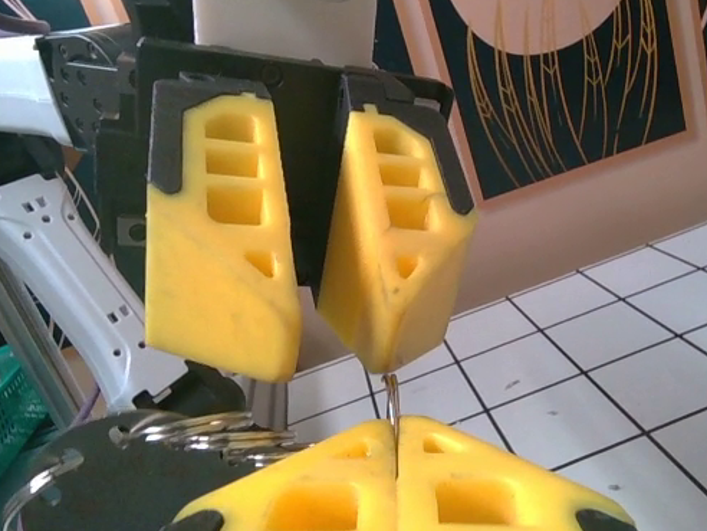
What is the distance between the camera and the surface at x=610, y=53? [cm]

The surface at x=610, y=53 sits about 72.7 centimetres away.

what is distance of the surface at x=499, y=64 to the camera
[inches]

About 28.3 inches.

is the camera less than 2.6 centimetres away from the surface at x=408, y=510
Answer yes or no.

no

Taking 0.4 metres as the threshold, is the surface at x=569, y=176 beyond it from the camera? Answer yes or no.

yes

